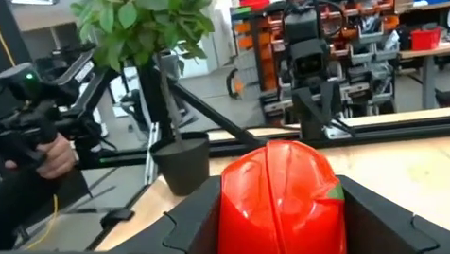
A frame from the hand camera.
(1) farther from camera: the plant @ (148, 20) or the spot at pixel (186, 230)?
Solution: the plant @ (148, 20)
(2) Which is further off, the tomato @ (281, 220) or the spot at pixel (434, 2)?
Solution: the spot at pixel (434, 2)
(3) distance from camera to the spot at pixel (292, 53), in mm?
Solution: 476 mm
